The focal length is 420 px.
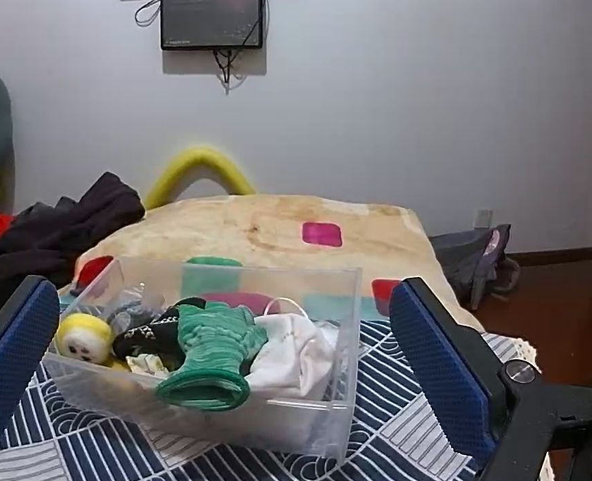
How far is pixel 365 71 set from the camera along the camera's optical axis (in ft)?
5.122

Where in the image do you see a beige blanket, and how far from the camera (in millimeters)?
(268,222), 935 millimeters

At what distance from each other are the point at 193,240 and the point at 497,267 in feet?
4.719

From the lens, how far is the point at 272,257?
31.37 inches

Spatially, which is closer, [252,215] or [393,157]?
[252,215]

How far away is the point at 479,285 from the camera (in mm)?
1615

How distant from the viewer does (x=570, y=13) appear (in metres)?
1.466

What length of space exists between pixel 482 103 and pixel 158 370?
1742mm

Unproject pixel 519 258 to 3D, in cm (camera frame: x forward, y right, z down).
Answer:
(193.7, 113.9, 13.4)

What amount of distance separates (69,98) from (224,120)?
0.688m

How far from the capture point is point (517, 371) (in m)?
0.083

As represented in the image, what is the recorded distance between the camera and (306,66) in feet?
5.068

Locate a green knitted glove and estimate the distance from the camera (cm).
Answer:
(216, 347), 27.7 cm

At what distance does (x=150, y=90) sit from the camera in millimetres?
1550

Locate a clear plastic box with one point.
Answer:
(329, 427)

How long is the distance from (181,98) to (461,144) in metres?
1.200

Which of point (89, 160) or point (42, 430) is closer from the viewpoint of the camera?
point (42, 430)

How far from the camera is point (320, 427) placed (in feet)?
0.887

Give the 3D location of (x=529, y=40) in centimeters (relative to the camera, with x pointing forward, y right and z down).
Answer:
(152.1, 108.2, -81.3)

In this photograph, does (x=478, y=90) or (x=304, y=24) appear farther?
(x=478, y=90)
